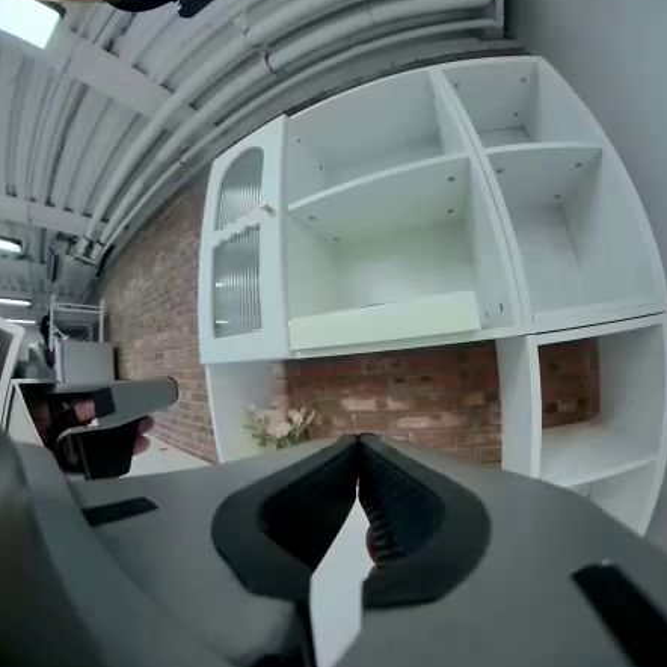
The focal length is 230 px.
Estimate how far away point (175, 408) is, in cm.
110.6
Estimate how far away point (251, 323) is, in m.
0.456
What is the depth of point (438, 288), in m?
0.580
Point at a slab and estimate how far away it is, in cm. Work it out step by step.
Position in the image: (384, 323)
Opposite edges: (381, 304), (386, 341)
Span in the image = sqrt((386 - 381)^2 + (341 - 304)^2) = 37 px
Real span ≈ 5.8 cm
Distance from the camera = focal length * real span / span in the image = 230 * 5.8 / 37 = 36.1 cm
